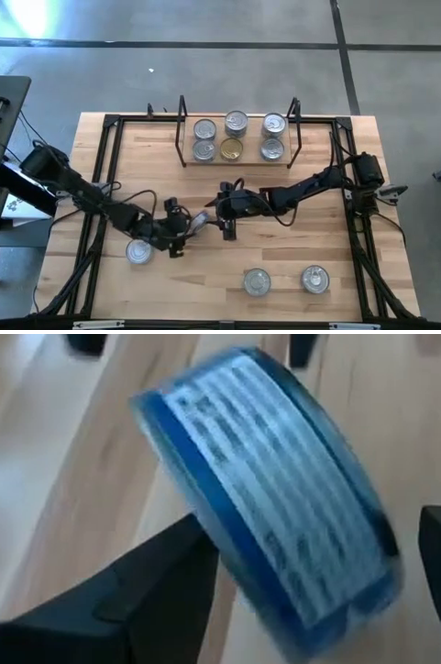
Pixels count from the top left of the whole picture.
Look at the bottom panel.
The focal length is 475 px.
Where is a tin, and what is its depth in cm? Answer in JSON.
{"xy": [266, 509], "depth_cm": 9.0}
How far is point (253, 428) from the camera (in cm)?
9.4
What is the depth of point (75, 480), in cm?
19.7
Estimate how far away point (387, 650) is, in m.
0.148
